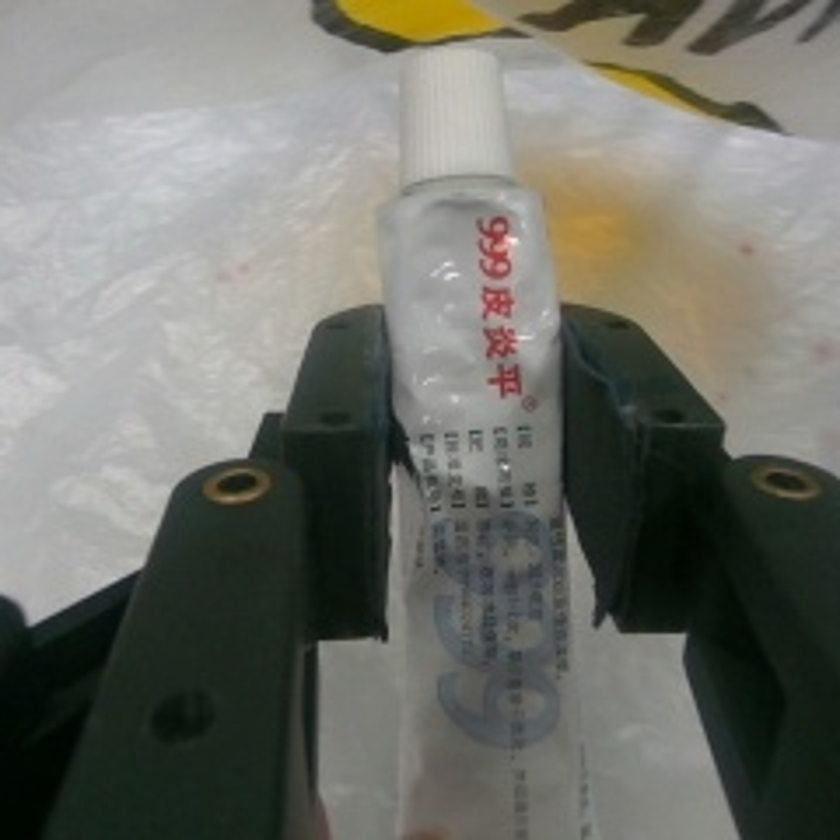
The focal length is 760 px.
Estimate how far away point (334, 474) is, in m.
0.080
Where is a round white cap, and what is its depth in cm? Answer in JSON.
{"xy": [453, 120], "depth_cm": 10.1}
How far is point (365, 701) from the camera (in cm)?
13.2
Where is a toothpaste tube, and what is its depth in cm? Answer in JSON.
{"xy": [488, 733], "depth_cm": 10.0}
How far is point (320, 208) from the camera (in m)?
0.212
